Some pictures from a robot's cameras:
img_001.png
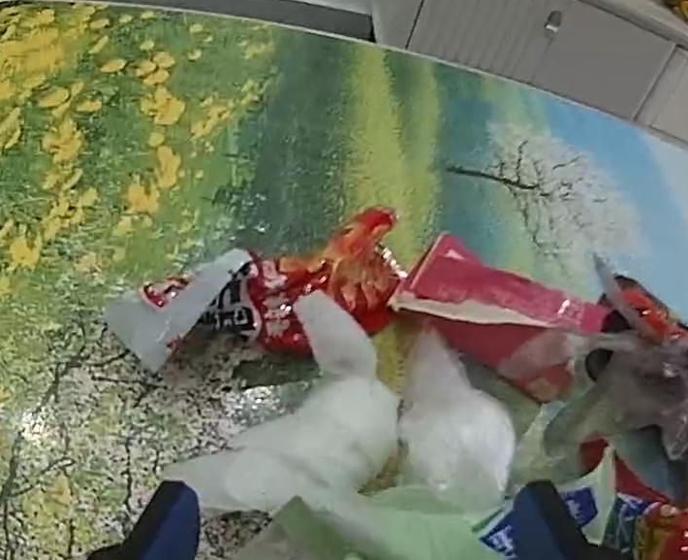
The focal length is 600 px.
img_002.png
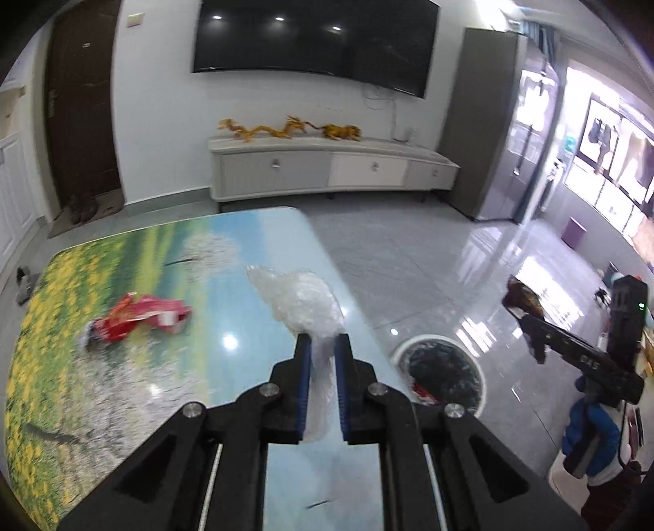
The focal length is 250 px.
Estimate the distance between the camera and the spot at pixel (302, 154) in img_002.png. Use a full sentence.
Seen from the camera, the spot at pixel (302, 154) in img_002.png lies at a depth of 121.4 centimetres.
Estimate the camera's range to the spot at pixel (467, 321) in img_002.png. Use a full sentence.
The spot at pixel (467, 321) in img_002.png lies at roughly 96.4 centimetres from the camera.
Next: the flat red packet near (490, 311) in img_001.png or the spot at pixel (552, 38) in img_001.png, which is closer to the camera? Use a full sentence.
Of the flat red packet near (490, 311) in img_001.png and the spot at pixel (552, 38) in img_001.png, nearest the camera position is the flat red packet near (490, 311) in img_001.png.
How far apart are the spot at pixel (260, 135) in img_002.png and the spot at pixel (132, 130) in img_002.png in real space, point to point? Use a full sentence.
In the real scene, the spot at pixel (260, 135) in img_002.png and the spot at pixel (132, 130) in img_002.png are separated by 78.5 centimetres, point to point.
